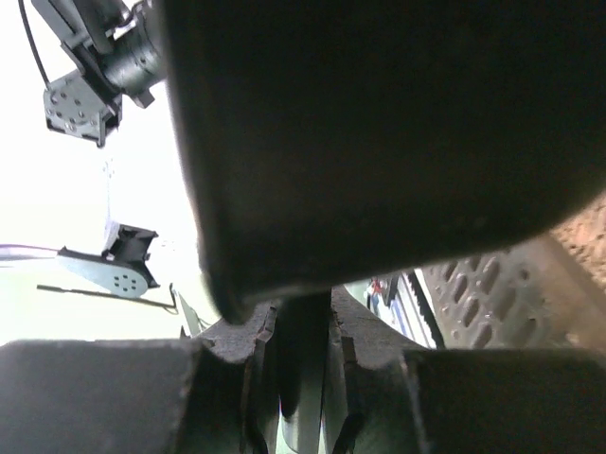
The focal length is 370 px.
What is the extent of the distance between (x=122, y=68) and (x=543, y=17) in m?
0.412

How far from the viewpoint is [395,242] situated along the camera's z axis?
0.063 metres

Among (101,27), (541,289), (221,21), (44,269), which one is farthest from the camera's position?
(44,269)

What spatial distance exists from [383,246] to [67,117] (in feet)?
1.432

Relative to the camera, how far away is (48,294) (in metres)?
0.820

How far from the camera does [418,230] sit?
62 mm

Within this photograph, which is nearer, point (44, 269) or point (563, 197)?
point (563, 197)

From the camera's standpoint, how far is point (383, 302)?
0.521m

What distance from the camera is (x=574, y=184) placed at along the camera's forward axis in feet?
0.202

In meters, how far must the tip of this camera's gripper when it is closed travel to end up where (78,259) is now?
0.459

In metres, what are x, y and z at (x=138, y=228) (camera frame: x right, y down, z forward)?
(-0.258, 0.002, 0.567)

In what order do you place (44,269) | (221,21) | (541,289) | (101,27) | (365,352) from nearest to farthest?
(221,21), (365,352), (541,289), (101,27), (44,269)

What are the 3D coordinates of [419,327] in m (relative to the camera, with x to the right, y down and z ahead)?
(0.119, 0.106, 0.387)

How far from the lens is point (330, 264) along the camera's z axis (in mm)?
63

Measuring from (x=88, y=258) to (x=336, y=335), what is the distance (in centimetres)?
50.9

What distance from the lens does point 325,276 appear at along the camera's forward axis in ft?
0.210

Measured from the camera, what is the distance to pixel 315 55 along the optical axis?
1.88 inches

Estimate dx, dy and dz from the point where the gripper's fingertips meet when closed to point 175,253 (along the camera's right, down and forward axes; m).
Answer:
(-0.183, 0.020, 0.374)

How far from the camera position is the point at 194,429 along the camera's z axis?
0.032m

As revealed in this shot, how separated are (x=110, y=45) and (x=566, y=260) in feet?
1.382

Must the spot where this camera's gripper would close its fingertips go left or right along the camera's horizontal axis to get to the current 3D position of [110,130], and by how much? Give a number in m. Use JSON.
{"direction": "left", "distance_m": 0.223}

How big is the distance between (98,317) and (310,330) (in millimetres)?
908

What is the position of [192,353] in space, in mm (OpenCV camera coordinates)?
(-10, 11, 33)

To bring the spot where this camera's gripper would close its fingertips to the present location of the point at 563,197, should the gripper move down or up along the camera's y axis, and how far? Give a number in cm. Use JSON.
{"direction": "up", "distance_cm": 2.2}

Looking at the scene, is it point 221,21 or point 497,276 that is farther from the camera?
point 497,276
